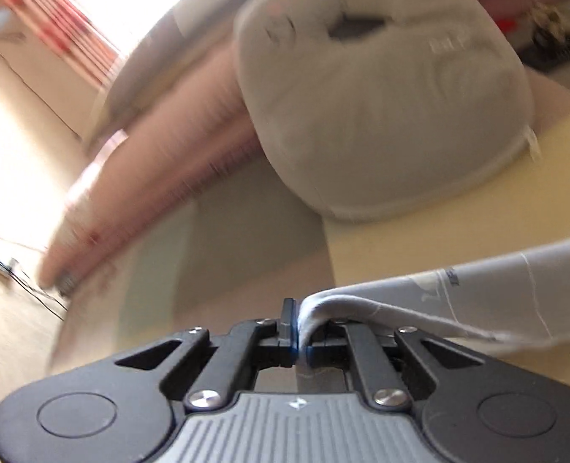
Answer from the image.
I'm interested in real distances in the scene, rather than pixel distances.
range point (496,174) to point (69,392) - 29.5 centimetres.
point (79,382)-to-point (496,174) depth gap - 16.2 centimetres.
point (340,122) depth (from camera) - 25.7 centimetres.
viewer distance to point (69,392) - 5.3 centimetres.
